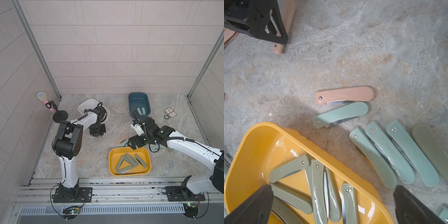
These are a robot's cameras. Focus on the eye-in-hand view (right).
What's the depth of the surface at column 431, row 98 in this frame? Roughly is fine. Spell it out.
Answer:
nineteen centimetres
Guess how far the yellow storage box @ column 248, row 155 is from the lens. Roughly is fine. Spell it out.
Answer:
twenty-one centimetres
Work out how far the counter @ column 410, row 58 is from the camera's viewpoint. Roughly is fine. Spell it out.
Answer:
twenty centimetres
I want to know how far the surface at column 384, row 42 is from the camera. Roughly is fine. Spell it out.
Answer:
twenty-one centimetres
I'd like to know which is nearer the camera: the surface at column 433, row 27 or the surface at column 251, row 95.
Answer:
the surface at column 433, row 27
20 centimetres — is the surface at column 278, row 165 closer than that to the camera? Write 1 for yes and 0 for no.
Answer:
0
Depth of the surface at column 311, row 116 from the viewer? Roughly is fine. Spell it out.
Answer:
twenty-four centimetres
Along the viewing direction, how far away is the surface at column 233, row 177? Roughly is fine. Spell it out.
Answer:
twenty centimetres
